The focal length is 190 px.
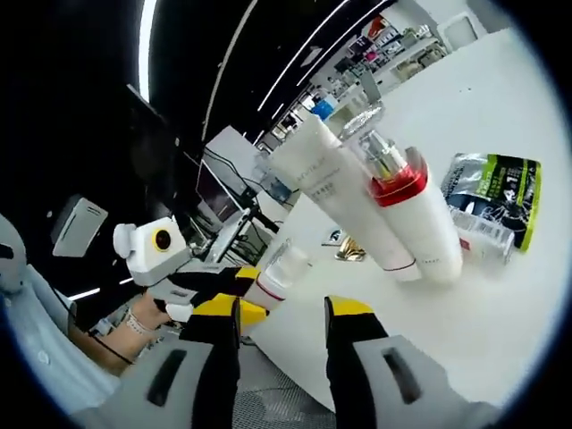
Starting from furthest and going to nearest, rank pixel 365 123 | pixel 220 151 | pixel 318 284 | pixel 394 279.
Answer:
pixel 220 151, pixel 318 284, pixel 394 279, pixel 365 123

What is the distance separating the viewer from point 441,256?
0.329 feet

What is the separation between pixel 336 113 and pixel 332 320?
2618mm

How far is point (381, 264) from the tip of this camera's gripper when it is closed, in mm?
90

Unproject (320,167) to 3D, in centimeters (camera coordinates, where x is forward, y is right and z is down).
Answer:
(12.4, 2.5, -3.2)

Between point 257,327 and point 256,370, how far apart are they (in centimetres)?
10.7

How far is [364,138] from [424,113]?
45.0 centimetres

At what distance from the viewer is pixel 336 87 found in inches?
165.81

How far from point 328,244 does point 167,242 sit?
0.905ft

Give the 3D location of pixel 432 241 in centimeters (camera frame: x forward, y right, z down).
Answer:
(9.7, 10.0, 1.8)

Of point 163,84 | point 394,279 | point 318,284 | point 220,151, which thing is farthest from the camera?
point 220,151

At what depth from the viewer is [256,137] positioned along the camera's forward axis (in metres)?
5.144

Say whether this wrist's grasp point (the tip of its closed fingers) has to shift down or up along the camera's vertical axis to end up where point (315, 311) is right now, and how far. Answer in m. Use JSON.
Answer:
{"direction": "down", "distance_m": 0.088}

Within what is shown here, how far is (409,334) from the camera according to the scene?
0.118m

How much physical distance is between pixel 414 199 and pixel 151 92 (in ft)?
9.412

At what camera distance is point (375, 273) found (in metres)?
0.212

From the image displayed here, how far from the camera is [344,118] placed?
248.8 centimetres

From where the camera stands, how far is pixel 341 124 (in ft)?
8.060

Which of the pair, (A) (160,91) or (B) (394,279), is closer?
(B) (394,279)

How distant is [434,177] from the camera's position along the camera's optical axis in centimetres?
21.2

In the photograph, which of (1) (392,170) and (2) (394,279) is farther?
(2) (394,279)

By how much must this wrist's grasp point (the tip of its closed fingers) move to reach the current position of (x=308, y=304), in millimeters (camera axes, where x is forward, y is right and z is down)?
(146, 28, 88)

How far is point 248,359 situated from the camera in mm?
266

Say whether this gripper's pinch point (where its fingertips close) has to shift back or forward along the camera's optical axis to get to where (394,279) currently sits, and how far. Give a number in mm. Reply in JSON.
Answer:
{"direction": "forward", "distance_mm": 52}

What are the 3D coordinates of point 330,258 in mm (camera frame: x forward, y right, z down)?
(316, 81, 77)

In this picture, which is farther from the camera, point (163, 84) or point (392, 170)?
point (163, 84)

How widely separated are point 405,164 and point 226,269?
7.48 inches
